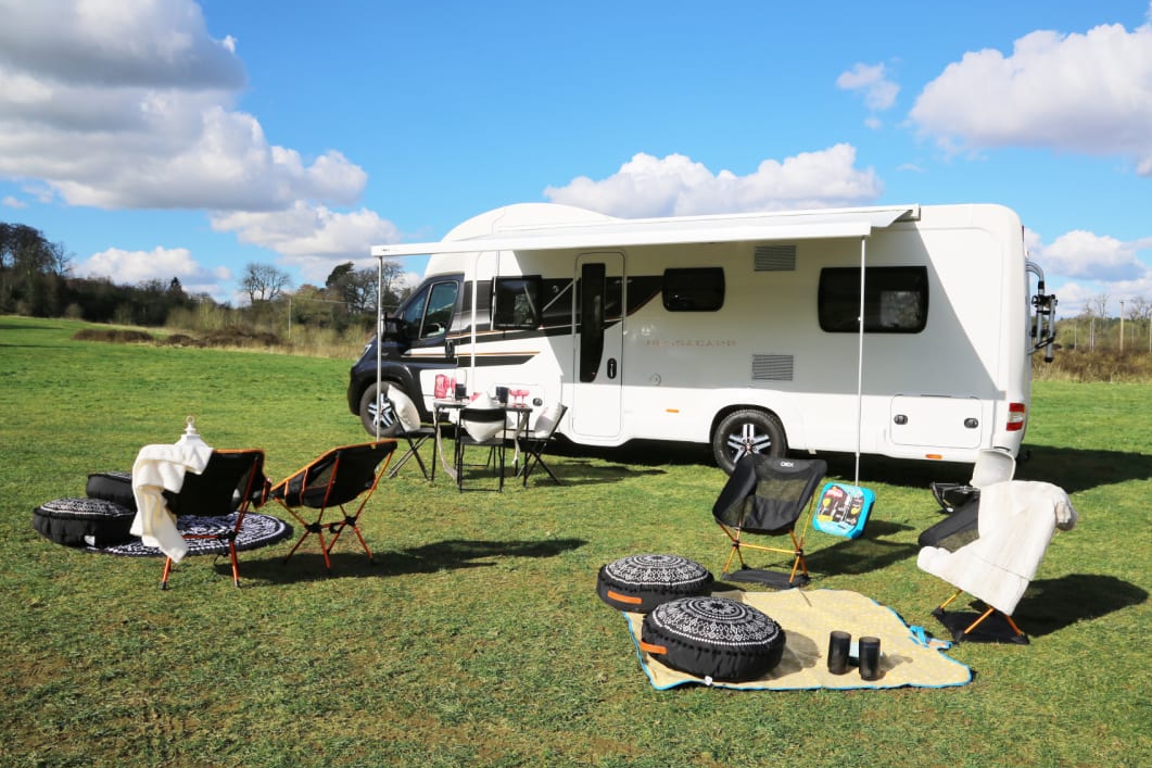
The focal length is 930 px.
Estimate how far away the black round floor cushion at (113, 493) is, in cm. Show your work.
Endpoints: (85, 492), (133, 493)
Physical span: about 29.6 cm
Span in pixels = sqrt((133 - 85)^2 + (493 - 492)^2) = 48 px
Depth = focal length * physical span / span in pixels = 930 * 29.6 / 48 = 573.5 cm
